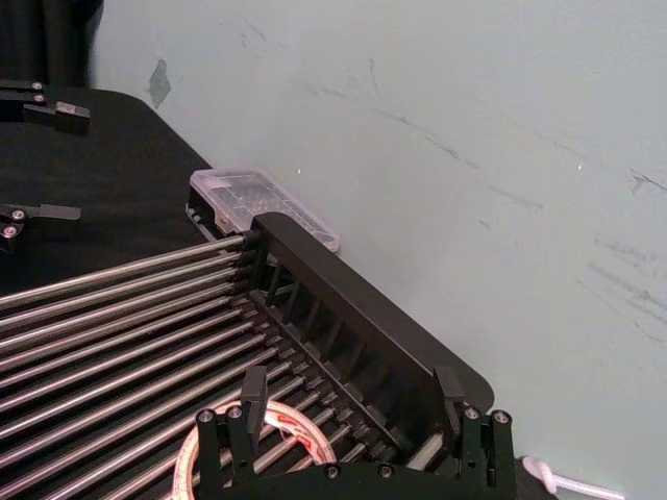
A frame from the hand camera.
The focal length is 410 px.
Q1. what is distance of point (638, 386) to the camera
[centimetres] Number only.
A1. 26

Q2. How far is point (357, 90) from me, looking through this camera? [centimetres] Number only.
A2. 37

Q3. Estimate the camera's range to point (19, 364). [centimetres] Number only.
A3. 24

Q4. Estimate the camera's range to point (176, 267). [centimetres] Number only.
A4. 30

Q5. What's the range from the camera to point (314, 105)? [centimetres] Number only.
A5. 42

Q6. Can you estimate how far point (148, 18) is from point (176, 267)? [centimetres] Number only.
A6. 52

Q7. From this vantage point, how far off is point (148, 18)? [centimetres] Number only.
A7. 62

